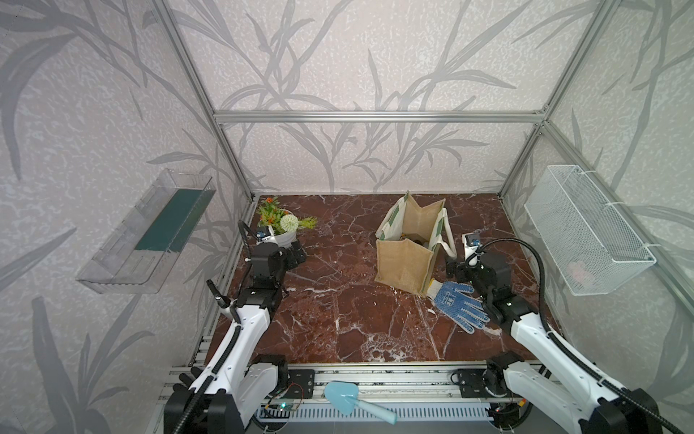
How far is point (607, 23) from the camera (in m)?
0.732
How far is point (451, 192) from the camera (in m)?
1.257
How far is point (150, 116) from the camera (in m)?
0.709
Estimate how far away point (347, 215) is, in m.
1.160
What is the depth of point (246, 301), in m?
0.572
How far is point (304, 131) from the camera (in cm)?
102.8
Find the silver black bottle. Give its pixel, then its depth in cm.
(218, 297), 74.5 cm
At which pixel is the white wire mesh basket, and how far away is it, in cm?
(581, 246), 80.6 cm
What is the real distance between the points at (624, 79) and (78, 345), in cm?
140.8
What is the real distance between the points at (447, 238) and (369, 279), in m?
0.311
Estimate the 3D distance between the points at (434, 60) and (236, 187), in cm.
93.1
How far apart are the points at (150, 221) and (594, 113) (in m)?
1.293
